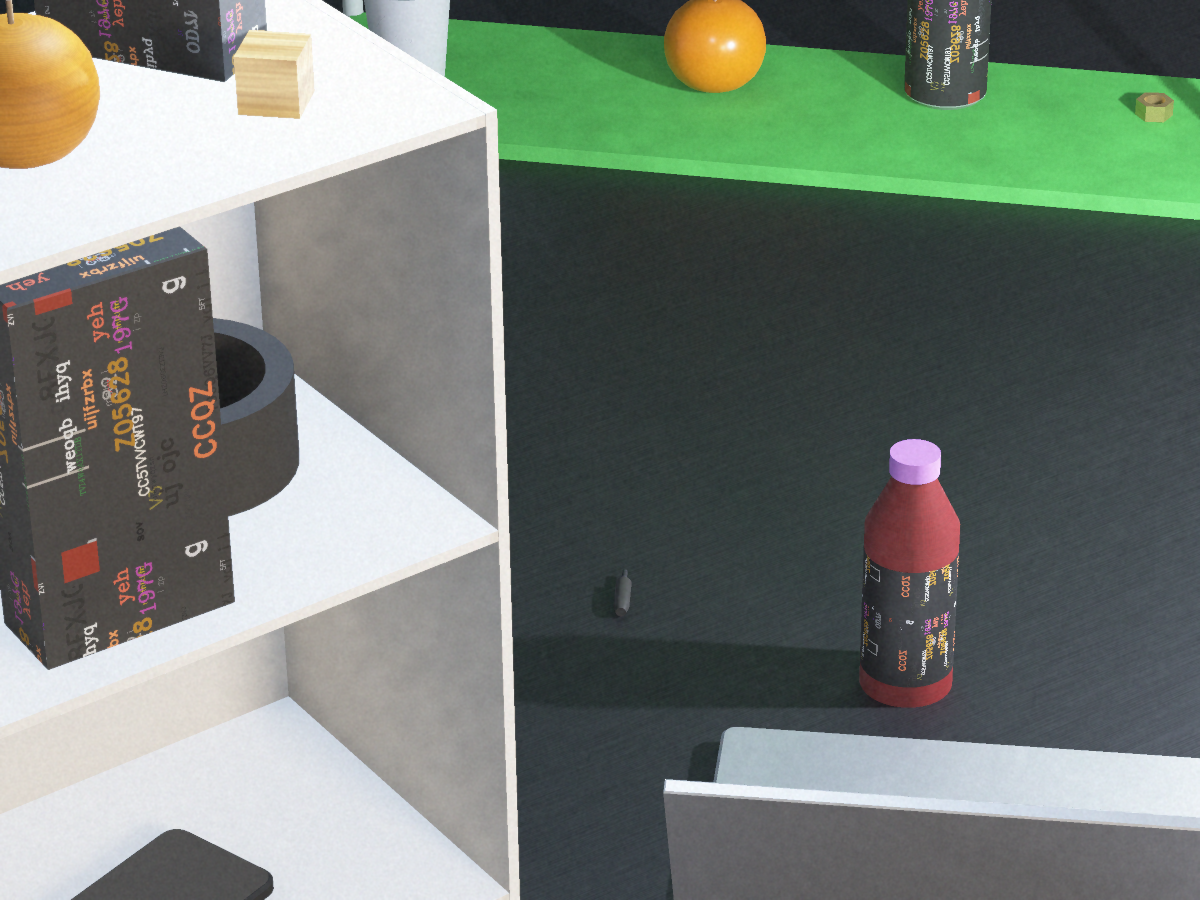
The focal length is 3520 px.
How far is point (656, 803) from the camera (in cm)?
206.3
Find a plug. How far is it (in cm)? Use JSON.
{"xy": [622, 594], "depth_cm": 223.2}
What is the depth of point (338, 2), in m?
3.029
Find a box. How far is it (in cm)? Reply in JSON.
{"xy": [111, 449], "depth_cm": 143.5}
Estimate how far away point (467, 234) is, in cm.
149.3
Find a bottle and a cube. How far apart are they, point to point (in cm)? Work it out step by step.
Bottle: pixel (909, 583), depth ≈ 209.4 cm
Cube: pixel (274, 74), depth ≈ 143.7 cm
Gap across the image ≈ 39.3 cm
Depth gap = 209.4 - 143.7 = 65.7 cm
Total distance = √(gap across the image² + depth gap²) = √(39.3² + 65.7²) = 76.6 cm
